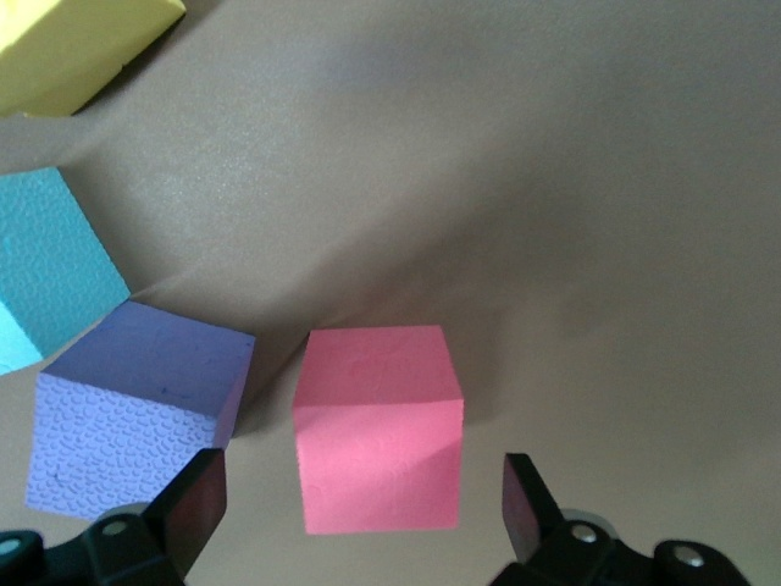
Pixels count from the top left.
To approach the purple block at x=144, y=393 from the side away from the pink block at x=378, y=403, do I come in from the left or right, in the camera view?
Left.
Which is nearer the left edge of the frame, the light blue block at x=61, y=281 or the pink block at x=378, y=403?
The light blue block.
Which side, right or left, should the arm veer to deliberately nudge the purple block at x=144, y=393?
Left.
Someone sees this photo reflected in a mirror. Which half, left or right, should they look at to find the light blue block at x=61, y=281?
Right.
